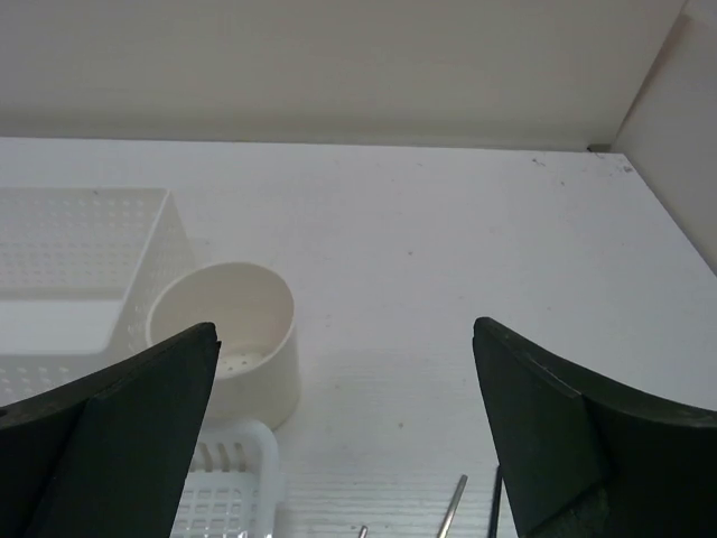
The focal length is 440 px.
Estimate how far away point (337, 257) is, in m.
0.374
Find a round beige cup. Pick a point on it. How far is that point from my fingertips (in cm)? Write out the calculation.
Where the fingertips would meet: pixel (345, 329), depth ≈ 14.9 cm
Round beige cup: pixel (244, 297), depth ≈ 26.8 cm
Forward = object depth - fingertip depth = 26.8 - 14.9 = 11.9 cm
Right of the fingertips ≈ -6.5 cm
Down from the fingertips ≈ -0.4 cm
Distance = √(forward² + right² + down²) = √(11.9² + (-6.5)² + (-0.4)²) = 13.6 cm
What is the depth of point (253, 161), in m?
0.464
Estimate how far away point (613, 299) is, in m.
0.353
